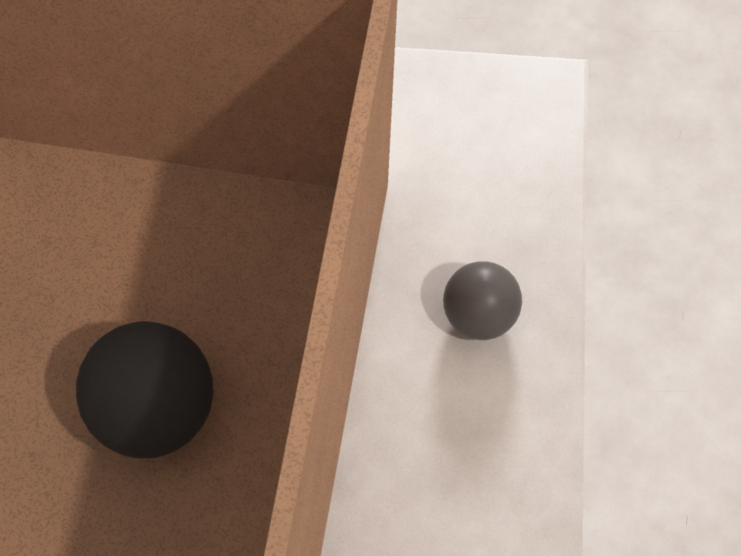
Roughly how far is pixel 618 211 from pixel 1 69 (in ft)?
2.99

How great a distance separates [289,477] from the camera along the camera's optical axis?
54.6cm

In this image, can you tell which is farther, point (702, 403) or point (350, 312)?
point (702, 403)

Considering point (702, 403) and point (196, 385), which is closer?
point (196, 385)

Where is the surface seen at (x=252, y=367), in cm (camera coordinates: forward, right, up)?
(74.5, -5.2, -3.9)

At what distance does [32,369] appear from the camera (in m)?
0.74

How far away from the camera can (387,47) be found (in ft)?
2.13

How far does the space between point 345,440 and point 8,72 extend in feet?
0.71

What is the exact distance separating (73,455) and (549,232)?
236mm

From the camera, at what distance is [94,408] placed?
688mm

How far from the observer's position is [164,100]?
0.74m

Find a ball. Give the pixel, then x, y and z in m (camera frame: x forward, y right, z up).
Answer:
(144, 389), at (0.681, -0.090, -0.045)

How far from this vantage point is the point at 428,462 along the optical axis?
2.395 feet

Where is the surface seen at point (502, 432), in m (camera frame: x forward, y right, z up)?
(0.737, 0.057, -0.067)

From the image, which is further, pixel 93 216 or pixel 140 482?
pixel 93 216

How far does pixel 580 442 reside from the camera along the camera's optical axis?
2.413 ft

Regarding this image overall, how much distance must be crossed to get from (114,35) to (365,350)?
6.87 inches

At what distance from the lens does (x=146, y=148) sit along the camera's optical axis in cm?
78.3
